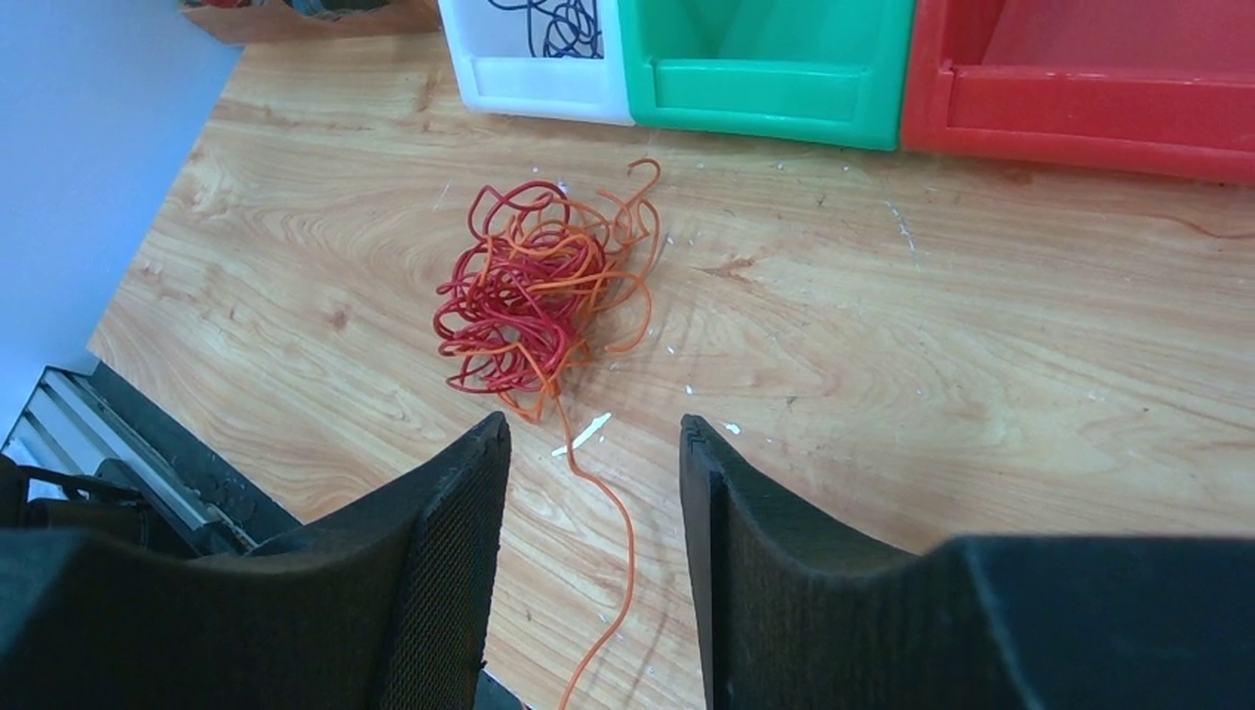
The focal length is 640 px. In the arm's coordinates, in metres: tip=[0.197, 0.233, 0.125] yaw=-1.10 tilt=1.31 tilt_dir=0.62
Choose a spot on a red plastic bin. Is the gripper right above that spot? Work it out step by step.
Red plastic bin: pixel (1078, 82)
Where the gripper would land: (751, 507)
Error right in the image ≈ 0.126 m
Error up in the image ≈ 0.110 m
Image right, in the arm's axes = (cos(yaw), sin(yaw)) = (cos(-1.10), sin(-1.10)) = (0.454, -0.891)
Image up, in the arm's axes = (-sin(yaw), cos(yaw)) = (0.891, 0.454)
Move = error right × image right + error up × image up = 0.126 × (0.454, -0.891) + 0.110 × (0.891, 0.454) = (0.155, -0.062) m
Target = tip + move = (0.197, 0.233) + (0.155, -0.062) = (0.352, 0.171) m
Distance to move = √(0.155² + (-0.062)²) = 0.167 m
Lined up (within 0.02 m)? 0.167 ≥ 0.02, so no
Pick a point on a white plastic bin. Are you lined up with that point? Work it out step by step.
White plastic bin: pixel (511, 82)
Where the gripper would land: (751, 507)
Error right in the image ≈ -0.099 m
Error up in the image ≈ 0.221 m
Image right, in the arm's axes = (cos(yaw), sin(yaw)) = (cos(-1.10), sin(-1.10)) = (0.454, -0.891)
Image up, in the arm's axes = (-sin(yaw), cos(yaw)) = (0.891, 0.454)
Move = error right × image right + error up × image up = -0.099 × (0.454, -0.891) + 0.221 × (0.891, 0.454) = (0.152, 0.189) m
Target = tip + move = (0.197, 0.233) + (0.152, 0.189) = (0.349, 0.422) m
Distance to move = √(0.152² + 0.189²) = 0.243 m
Lined up (within 0.02 m)? 0.243 ≥ 0.02, so no
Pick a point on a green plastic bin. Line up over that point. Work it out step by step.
Green plastic bin: pixel (755, 67)
Where the gripper would land: (751, 507)
Error right in the image ≈ 0.031 m
Error up in the image ≈ 0.162 m
Image right, in the arm's axes = (cos(yaw), sin(yaw)) = (cos(-1.10), sin(-1.10)) = (0.454, -0.891)
Image up, in the arm's axes = (-sin(yaw), cos(yaw)) = (0.891, 0.454)
Move = error right × image right + error up × image up = 0.031 × (0.454, -0.891) + 0.162 × (0.891, 0.454) = (0.158, 0.046) m
Target = tip + move = (0.197, 0.233) + (0.158, 0.046) = (0.355, 0.279) m
Distance to move = √(0.158² + 0.046²) = 0.165 m
Already lined up (within 0.02 m)? 0.165 ≥ 0.02, so no
